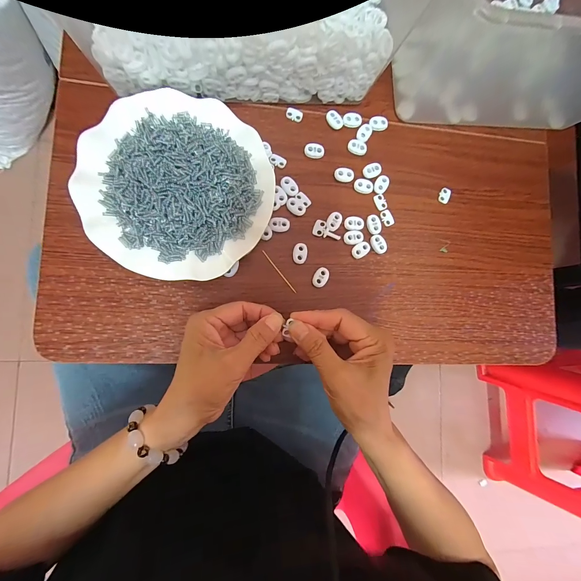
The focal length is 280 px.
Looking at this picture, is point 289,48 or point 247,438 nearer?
point 289,48

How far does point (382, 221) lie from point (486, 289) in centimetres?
15.6

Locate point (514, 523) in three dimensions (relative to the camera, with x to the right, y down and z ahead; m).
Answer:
(0.903, 0.943, 1.114)

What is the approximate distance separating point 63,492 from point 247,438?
19.9 centimetres

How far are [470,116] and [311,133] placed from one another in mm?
206

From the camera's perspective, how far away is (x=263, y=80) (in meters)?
0.293

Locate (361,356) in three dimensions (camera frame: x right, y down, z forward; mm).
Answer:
(60, 56, 235)

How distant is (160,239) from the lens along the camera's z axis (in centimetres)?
27.3

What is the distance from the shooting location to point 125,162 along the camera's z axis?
0.890 ft

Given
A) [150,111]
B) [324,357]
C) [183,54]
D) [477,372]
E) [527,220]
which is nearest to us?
[324,357]

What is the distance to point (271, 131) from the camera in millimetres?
325

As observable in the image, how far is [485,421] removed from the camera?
900 millimetres

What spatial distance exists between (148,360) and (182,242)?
125 mm

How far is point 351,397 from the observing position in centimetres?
22.4

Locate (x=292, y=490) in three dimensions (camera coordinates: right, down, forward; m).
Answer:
(0.003, 0.265, 0.364)

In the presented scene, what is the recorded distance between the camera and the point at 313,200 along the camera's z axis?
0.319 meters

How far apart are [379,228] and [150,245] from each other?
0.806ft

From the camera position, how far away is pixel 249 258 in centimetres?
30.3

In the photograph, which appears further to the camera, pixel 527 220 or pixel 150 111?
pixel 527 220

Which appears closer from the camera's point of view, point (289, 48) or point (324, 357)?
point (324, 357)

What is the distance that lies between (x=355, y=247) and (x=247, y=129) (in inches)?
6.69

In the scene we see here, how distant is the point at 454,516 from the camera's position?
0.919 ft

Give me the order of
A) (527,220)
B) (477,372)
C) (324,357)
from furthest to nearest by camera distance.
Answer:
(477,372)
(527,220)
(324,357)
